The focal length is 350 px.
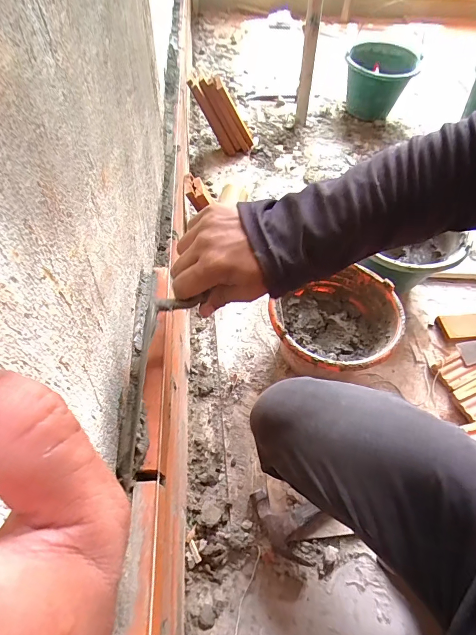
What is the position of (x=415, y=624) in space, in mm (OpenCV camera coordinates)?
(263, 456, 525)

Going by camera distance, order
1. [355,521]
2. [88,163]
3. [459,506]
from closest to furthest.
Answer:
[88,163] < [459,506] < [355,521]

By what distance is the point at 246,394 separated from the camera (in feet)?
2.292

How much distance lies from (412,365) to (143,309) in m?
0.605

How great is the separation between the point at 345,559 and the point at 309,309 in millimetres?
432

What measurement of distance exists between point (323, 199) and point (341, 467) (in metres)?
0.285

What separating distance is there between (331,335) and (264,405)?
1.031 feet

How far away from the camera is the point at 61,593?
6.2 centimetres

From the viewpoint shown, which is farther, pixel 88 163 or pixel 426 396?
pixel 426 396

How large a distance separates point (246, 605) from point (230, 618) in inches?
1.13

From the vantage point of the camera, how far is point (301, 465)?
415 mm

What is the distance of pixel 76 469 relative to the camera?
80mm

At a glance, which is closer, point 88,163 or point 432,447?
point 88,163

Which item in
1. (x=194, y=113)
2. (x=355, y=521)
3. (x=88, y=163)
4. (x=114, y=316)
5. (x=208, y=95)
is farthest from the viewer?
(x=194, y=113)

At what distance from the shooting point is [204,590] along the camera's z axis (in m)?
0.534

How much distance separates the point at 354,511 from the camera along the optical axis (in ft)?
1.267

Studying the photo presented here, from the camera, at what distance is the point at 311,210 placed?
32.6 cm

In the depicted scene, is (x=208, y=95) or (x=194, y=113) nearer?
(x=208, y=95)

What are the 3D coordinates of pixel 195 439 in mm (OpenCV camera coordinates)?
(-80, 227, 658)

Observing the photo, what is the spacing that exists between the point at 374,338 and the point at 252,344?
246 mm

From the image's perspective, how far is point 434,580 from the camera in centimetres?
33.9

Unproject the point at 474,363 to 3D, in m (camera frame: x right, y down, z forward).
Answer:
(0.486, 0.095, 0.728)

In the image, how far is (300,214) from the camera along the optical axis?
12.84 inches
